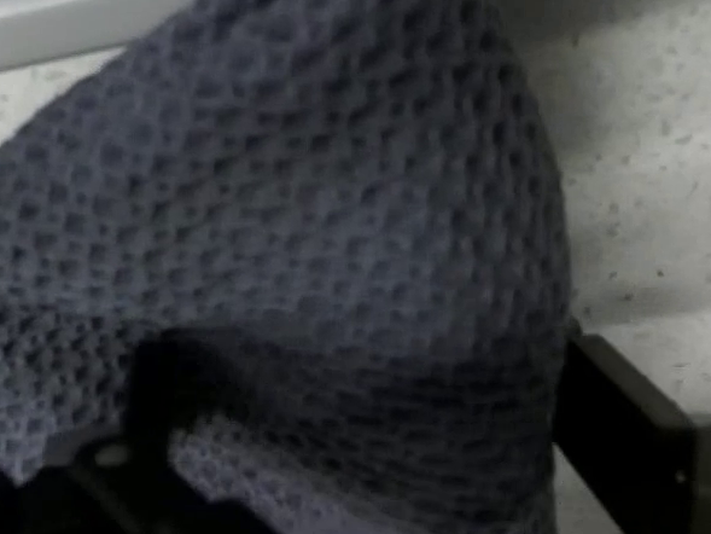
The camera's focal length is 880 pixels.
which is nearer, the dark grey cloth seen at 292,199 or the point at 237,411 the dark grey cloth seen at 292,199
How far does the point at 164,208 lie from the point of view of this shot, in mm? 130 millimeters
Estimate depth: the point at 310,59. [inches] 4.6 inches
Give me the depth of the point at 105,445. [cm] 11.7 centimeters
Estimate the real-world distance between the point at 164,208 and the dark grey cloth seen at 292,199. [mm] 19 millimeters
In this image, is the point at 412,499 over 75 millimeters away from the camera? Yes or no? yes
